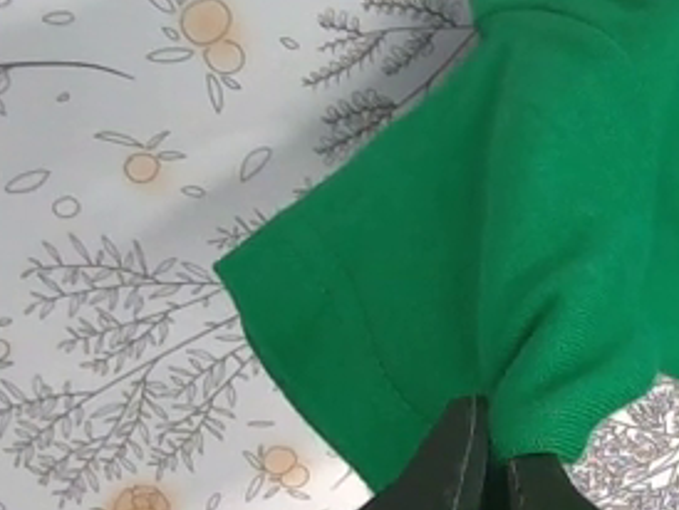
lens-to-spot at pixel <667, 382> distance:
31 cm.
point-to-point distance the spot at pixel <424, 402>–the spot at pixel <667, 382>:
17 cm.
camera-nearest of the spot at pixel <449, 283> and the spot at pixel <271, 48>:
The spot at pixel <449, 283>.
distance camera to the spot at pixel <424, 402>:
17 cm.
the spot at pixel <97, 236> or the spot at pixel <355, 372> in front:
The spot at pixel <355, 372>.
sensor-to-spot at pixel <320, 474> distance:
31 cm.
